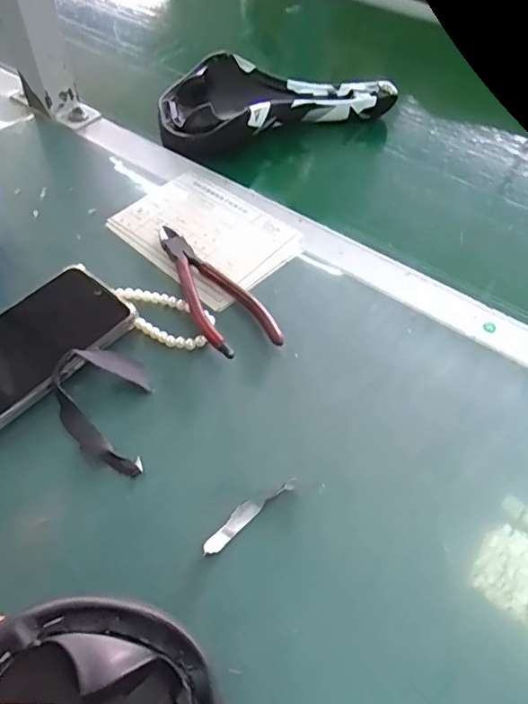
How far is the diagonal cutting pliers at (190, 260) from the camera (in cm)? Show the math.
Edge pixels: (159, 239), (283, 343)
True size across the line of sight ≈ 13.1 cm
Size in the image = sqrt((283 - 159)^2 + (343 - 239)^2) = 162 px
Focal length ≈ 520 px
Distance = focal length * true size / size in the image = 520 * 13.1 / 162 = 42.0 cm
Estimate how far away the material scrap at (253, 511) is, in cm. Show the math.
Edge pixels: (203, 555), (293, 479)
True size across the line of sight ≈ 7.1 cm
Size in the image = sqrt((293 - 203)^2 + (555 - 479)^2) = 118 px
Distance = focal length * true size / size in the image = 520 * 7.1 / 118 = 31.3 cm
